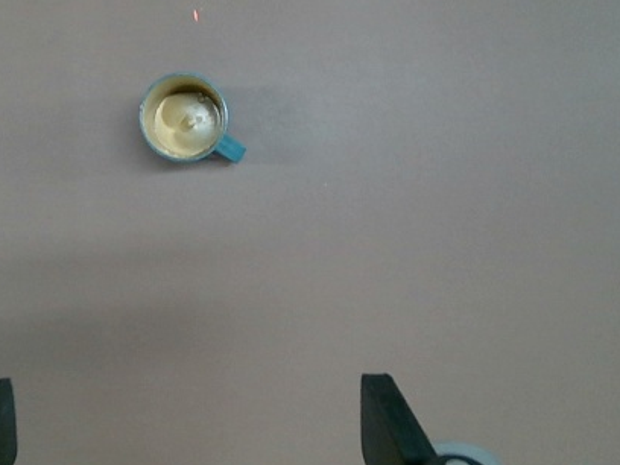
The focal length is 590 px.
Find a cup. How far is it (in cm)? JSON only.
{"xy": [184, 117], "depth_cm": 62.9}
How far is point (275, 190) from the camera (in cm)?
63.4
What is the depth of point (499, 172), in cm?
63.4
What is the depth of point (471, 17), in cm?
63.3
